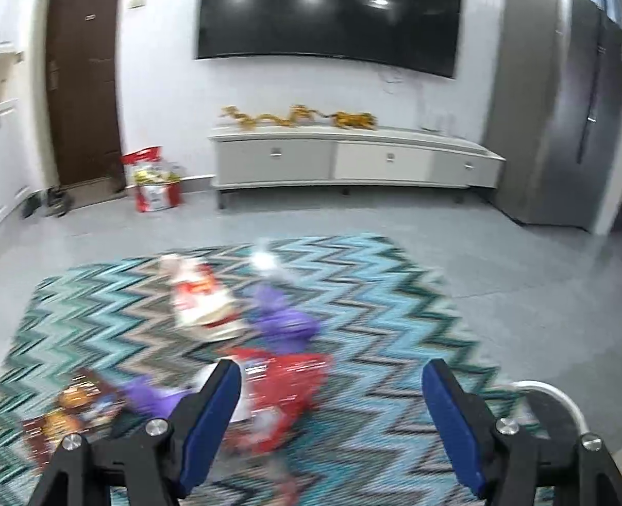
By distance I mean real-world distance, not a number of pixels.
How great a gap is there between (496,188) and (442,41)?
1.078m

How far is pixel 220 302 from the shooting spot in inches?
12.43

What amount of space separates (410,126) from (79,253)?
6.841 feet

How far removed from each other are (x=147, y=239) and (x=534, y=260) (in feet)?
6.590

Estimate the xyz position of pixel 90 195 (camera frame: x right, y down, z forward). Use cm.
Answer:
(-164.0, -45.8, 191.2)

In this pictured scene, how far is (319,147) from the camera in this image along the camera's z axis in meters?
1.591

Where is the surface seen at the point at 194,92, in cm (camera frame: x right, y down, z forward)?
(-66.5, -91.5, 154.2)

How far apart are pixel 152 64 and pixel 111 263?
62.23 inches

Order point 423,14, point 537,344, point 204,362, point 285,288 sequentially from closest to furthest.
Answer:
point 204,362
point 285,288
point 537,344
point 423,14

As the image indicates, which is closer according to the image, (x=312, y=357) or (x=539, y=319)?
(x=312, y=357)

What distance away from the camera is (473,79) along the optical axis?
173.9cm

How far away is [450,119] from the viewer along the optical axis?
1.871 meters

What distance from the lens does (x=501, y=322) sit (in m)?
1.004

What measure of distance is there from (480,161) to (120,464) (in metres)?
2.173

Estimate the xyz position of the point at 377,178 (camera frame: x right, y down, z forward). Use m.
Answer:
(0.377, -0.432, 1.754)

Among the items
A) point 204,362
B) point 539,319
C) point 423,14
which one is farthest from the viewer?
point 423,14

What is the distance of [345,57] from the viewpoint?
1.541m

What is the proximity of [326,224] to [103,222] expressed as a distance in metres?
1.298

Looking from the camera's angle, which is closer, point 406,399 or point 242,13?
point 406,399

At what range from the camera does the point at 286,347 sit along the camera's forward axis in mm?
286

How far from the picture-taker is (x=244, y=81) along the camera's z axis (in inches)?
61.82

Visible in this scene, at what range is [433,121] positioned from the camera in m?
1.892

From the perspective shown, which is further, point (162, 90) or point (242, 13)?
point (162, 90)
